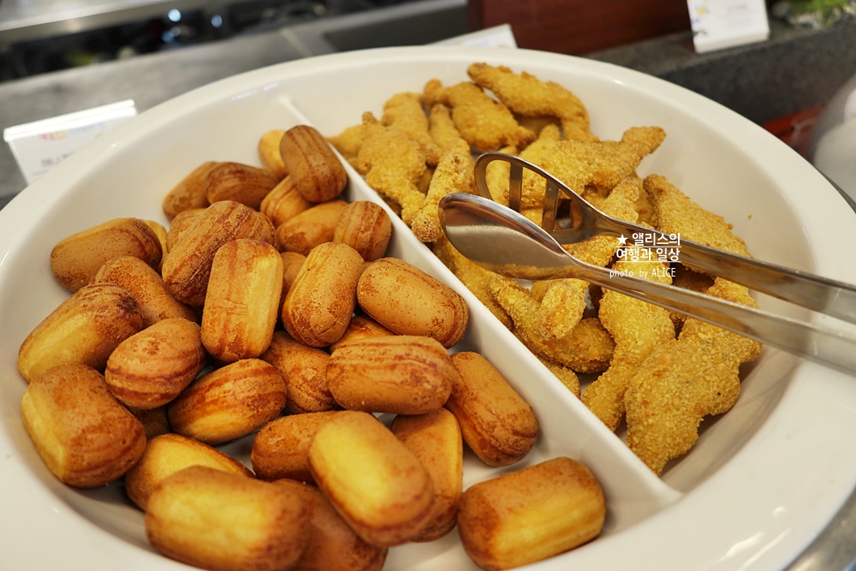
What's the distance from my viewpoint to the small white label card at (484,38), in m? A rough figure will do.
0.72
